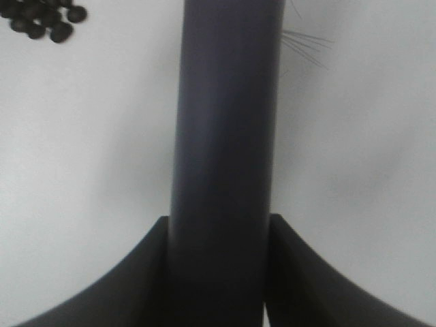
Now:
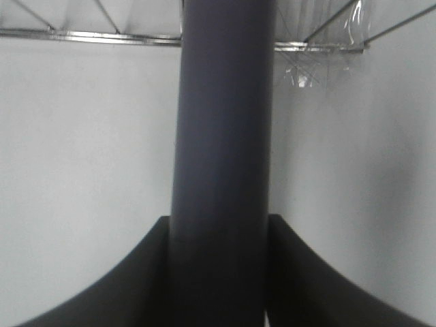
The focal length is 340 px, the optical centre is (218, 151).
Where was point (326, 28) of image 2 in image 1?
out of view
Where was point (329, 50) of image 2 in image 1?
out of view
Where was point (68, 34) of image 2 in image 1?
out of view
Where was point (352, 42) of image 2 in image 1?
out of view
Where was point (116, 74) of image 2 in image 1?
out of view
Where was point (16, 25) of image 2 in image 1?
out of view
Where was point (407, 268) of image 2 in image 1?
out of view
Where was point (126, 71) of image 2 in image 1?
out of view
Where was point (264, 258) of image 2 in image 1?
on the gripper
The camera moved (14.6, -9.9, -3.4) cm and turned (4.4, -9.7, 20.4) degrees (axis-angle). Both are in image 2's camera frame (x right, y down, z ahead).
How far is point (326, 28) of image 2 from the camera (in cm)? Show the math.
Match in image 1: out of view, so can't triangulate
Estimated depth ≈ 21.8 cm
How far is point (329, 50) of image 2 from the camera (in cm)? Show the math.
Match in image 1: out of view, so can't triangulate
Estimated depth ≈ 22.0 cm
